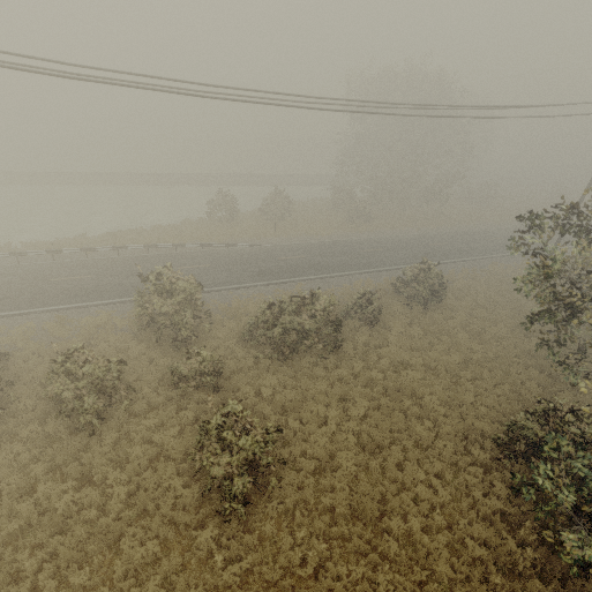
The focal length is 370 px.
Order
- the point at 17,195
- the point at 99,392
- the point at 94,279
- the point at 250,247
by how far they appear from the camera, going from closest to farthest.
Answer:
the point at 99,392, the point at 94,279, the point at 250,247, the point at 17,195

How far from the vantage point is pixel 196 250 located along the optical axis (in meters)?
29.4

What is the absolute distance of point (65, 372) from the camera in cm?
1311

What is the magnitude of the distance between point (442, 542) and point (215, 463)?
6.78m

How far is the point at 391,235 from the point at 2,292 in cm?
3040

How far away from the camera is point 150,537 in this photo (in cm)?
978

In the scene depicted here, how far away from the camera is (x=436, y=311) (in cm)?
2239

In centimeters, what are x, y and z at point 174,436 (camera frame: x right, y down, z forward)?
(-430, 504, 1299)

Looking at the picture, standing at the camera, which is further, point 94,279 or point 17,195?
point 17,195

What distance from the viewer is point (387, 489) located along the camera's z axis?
37.5 feet

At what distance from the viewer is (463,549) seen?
9.61m

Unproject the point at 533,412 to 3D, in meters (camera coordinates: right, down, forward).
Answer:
(8.01, 3.93, 11.91)

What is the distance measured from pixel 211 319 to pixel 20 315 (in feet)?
31.9

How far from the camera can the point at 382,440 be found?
44.0ft

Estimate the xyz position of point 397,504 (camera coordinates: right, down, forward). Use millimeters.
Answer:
(3074, 6311, 10628)

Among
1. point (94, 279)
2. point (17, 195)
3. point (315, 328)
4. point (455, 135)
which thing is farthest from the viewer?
point (17, 195)

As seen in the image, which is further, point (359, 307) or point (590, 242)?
point (359, 307)

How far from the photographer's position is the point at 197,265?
26.4 meters

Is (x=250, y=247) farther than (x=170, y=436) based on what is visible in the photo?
Yes

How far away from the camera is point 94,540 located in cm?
969
